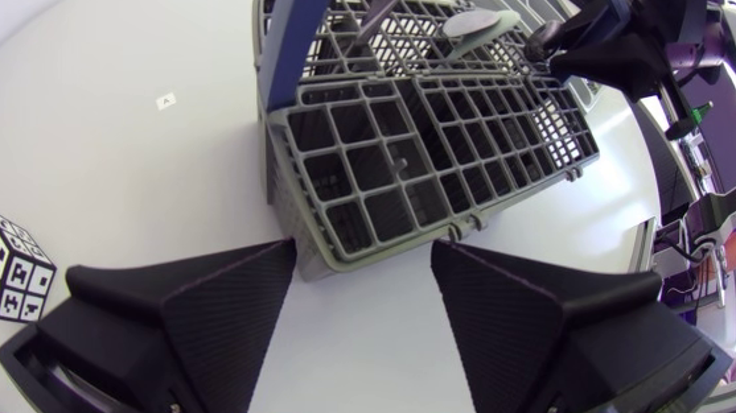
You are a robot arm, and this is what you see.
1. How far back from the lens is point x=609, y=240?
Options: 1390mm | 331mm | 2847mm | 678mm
331mm
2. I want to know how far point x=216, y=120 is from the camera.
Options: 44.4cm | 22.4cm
22.4cm
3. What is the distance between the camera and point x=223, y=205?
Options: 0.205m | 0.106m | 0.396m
0.205m
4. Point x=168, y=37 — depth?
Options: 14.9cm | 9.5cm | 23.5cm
23.5cm
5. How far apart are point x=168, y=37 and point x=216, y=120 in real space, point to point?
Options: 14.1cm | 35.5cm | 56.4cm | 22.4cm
14.1cm
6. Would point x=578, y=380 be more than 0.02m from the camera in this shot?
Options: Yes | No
Yes
